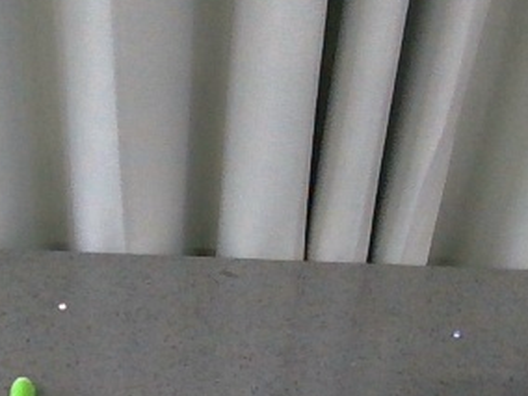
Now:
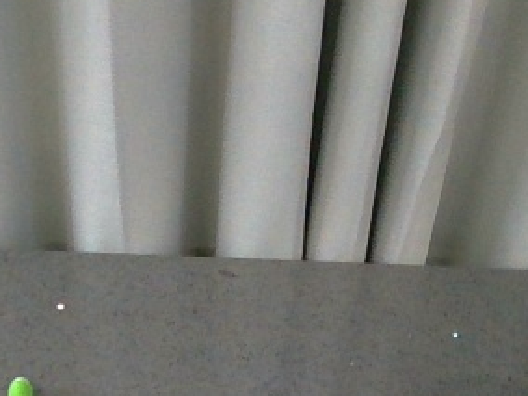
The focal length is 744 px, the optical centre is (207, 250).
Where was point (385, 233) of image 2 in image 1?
[387, 234]
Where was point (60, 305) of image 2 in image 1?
[62, 305]
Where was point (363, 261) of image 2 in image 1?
[365, 261]
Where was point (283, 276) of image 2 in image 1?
[285, 276]
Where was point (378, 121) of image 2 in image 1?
[380, 122]
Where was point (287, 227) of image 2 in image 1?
[288, 228]
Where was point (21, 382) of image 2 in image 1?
[23, 381]
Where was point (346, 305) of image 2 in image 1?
[348, 306]
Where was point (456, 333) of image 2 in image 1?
[457, 334]
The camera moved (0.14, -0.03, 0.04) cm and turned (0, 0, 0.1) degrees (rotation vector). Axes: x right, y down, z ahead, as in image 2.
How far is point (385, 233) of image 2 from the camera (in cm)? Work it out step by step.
In image 1: (387, 234)
Lens distortion: small
With the camera's turn undone = (387, 234) rotated by (0, 0, -0.1) degrees = (387, 234)
Parallax in x = 387 - 385 = 2 px, too small to triangulate
Estimated depth ≈ 66.7 cm
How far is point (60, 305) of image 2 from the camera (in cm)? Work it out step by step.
In image 1: (62, 305)
Lens distortion: small
With the camera's turn undone = (62, 305) rotated by (0, 0, -0.1) degrees = (62, 305)
Parallax in x = 62 - 60 = 2 px, too small to triangulate
Estimated depth ≈ 59.3 cm
